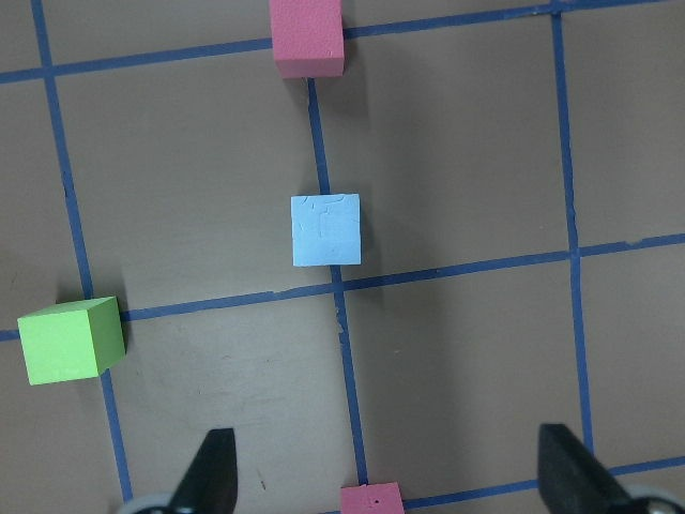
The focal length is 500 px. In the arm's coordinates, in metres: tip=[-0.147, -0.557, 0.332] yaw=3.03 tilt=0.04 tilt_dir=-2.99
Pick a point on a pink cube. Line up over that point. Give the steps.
Pink cube: pixel (305, 26)
Where the gripper would land: (346, 284)
Gap right in the picture ≈ -0.033 m
Gap up in the picture ≈ 0.227 m
Picture right, in the arm's axes = (cos(yaw), sin(yaw)) = (cos(3.03), sin(3.03)) = (-0.994, 0.111)
Picture up, in the arm's axes = (-sin(yaw), cos(yaw)) = (-0.111, -0.994)
Move = gap right × picture right + gap up × picture up = -0.033 × (-0.994, 0.111) + 0.227 × (-0.111, -0.994) = (0.008, -0.229) m
New position = tip + move = (-0.147, -0.557) + (0.008, -0.229) = (-0.139, -0.786) m
Distance to move = √(0.008² + (-0.229)²) = 0.229 m
Already lined up (within 0.02 m)? 0.229 ≥ 0.02, so no
